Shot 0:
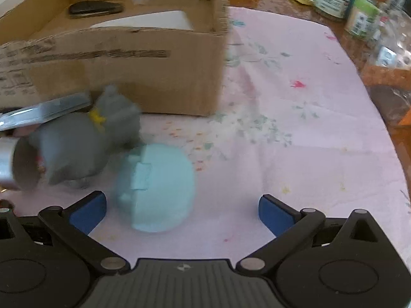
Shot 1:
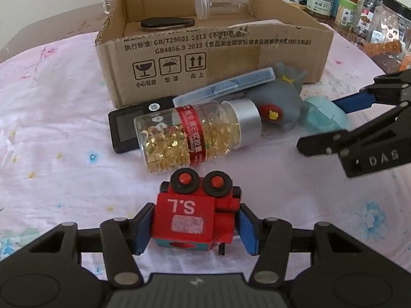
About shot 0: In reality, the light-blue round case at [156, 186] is 4.9 cm wide.
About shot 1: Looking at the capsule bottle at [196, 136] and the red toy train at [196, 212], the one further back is the capsule bottle.
